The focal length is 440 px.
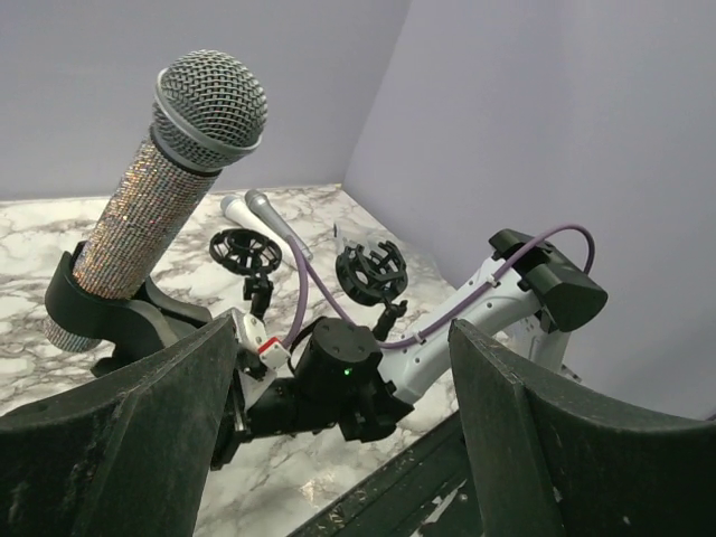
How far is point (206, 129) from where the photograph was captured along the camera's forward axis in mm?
264

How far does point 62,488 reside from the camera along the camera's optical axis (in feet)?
0.204

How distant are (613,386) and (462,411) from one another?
94.8 centimetres

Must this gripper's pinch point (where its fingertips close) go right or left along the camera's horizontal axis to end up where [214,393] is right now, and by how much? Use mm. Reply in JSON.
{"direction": "left", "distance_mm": 36}

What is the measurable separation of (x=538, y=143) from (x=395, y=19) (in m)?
0.471

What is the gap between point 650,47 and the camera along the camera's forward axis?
2.513 feet

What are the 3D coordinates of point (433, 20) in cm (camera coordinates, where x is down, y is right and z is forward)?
(-60.4, 17.3, 103.7)

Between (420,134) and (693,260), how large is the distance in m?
0.653

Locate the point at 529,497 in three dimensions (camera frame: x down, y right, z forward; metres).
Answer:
(0.041, 0.031, 0.080)

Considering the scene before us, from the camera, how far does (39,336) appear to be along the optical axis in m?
0.576

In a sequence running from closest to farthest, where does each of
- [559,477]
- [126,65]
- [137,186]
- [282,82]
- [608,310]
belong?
1. [559,477]
2. [137,186]
3. [126,65]
4. [608,310]
5. [282,82]

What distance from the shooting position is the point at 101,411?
0.073m

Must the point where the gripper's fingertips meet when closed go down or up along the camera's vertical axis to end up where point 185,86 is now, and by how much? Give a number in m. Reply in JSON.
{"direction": "up", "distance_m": 0.129}

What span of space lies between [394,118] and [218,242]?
0.746 meters

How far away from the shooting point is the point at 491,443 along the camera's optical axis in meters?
0.102

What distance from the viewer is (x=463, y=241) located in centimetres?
109.0

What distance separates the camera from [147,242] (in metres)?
0.296

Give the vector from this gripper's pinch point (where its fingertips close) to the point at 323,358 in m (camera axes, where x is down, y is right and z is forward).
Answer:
(0.057, -0.027, 0.242)

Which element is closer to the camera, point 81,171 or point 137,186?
point 137,186

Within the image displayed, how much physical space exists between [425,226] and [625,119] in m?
0.503

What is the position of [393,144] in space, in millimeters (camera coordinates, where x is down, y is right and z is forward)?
(-349, 87, 1185)

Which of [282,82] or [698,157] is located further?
[282,82]

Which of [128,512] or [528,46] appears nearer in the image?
[128,512]

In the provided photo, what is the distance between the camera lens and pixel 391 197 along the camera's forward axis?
1.222 metres

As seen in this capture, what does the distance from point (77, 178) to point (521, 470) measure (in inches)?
36.96

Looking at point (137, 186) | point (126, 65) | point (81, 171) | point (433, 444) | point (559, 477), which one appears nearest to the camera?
point (559, 477)

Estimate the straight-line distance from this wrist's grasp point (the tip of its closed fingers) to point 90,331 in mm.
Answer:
251
